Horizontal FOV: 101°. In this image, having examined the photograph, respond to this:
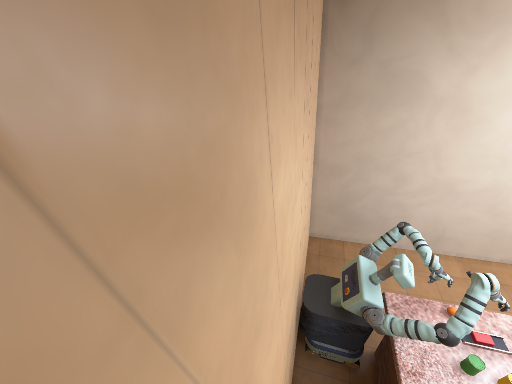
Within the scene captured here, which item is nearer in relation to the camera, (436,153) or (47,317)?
(47,317)

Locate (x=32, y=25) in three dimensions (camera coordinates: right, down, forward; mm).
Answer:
(-68, -51, 65)

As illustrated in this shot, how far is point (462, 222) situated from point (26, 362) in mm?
3116

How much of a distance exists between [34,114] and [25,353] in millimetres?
78

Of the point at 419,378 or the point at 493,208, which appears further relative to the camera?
the point at 493,208

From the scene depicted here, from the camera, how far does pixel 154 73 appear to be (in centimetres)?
11.2

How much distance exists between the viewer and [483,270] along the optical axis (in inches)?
91.58

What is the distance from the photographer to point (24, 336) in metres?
0.069

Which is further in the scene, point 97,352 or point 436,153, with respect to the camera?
point 436,153

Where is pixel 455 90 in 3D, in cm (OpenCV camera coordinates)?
(152.1, -77.4, 162.7)

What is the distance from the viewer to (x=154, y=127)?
0.115 meters

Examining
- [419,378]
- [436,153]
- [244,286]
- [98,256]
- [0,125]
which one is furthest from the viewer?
[436,153]

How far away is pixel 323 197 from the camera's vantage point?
252.8 centimetres

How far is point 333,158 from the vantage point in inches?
87.10

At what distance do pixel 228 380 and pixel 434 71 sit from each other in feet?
7.293

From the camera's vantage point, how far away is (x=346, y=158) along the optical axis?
7.132 ft

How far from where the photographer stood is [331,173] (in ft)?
7.604

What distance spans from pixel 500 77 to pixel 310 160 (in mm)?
1434

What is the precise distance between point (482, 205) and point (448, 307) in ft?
4.719

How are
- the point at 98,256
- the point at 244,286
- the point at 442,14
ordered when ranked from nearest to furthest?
the point at 98,256 < the point at 244,286 < the point at 442,14

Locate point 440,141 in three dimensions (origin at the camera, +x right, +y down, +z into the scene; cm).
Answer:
(160.2, -43.9, 185.3)

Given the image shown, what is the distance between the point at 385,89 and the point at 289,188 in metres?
1.674

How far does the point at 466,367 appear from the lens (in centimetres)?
104.0
